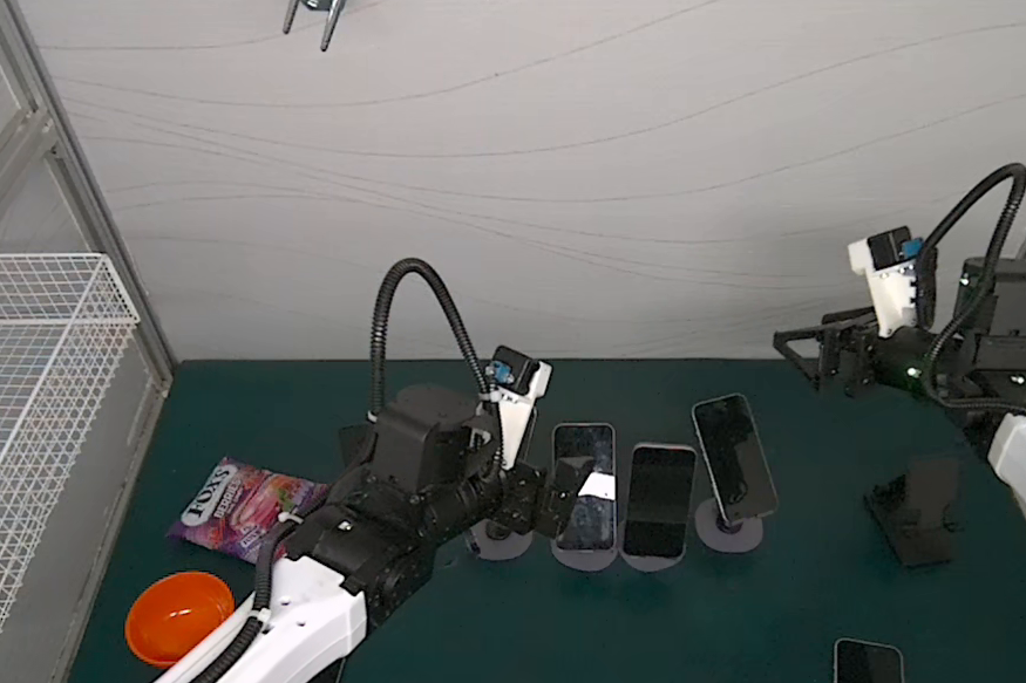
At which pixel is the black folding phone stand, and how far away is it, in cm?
(373, 442), 59.1 cm
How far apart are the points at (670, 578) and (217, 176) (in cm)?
73.0
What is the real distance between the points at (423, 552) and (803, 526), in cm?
61.2
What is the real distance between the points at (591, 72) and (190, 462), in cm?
69.0
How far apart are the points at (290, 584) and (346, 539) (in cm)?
5.2
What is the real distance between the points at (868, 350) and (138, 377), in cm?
99.7
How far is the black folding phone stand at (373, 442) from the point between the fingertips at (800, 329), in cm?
48.3
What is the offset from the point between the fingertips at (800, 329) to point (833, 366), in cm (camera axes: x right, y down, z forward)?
0.4, 4.5, -8.5
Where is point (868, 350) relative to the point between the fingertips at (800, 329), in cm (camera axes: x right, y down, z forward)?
3.3, 3.2, -9.5
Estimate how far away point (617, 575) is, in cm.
102.8
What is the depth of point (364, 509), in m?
0.612
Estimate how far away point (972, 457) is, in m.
0.670
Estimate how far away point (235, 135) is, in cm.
99.6
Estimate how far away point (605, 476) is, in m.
0.984
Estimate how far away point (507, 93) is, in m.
0.952
